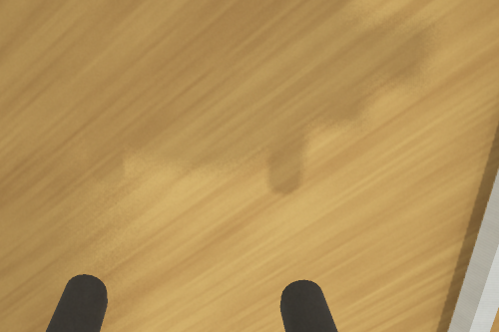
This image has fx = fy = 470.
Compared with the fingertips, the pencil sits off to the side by 7 centimeters to the right.
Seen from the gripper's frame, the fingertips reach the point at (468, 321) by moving 7 centimeters to the right, 2 centimeters down and 2 centimeters forward.
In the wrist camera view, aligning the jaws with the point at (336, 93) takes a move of 3 centimeters to the right and 3 centimeters up.
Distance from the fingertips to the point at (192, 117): 4 centimeters.
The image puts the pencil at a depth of 11 centimeters.
